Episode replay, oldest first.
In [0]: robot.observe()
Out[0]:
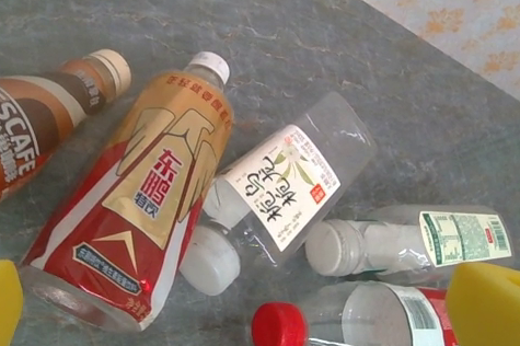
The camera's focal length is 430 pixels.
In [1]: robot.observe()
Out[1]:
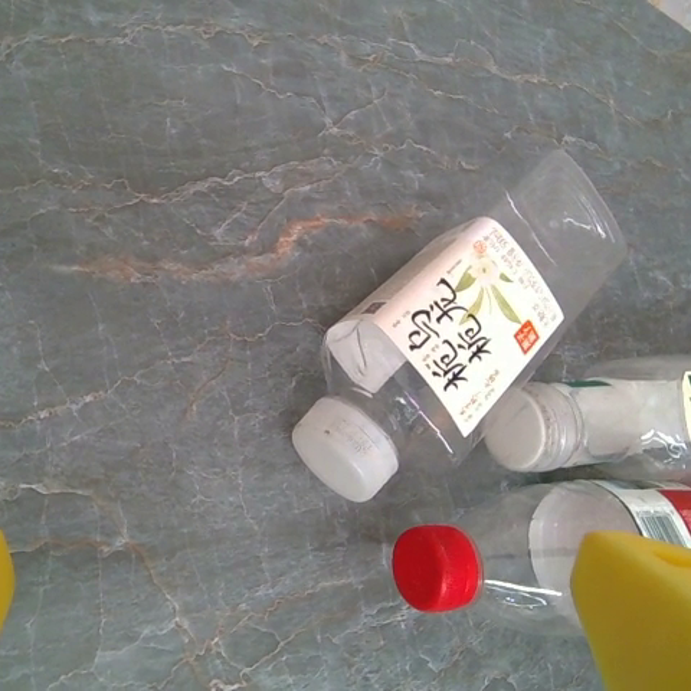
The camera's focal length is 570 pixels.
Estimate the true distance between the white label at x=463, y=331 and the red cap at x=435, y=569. The actual distance between the white label at x=463, y=331 and the red cap at x=435, y=569 is close to 0.091 meters.
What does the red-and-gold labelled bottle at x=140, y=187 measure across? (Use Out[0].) To fit around the red-and-gold labelled bottle at x=140, y=187, the fingers should spread 0.062 meters.
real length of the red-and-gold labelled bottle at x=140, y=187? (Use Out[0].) The object referred to as the red-and-gold labelled bottle at x=140, y=187 is roughly 0.183 meters long.
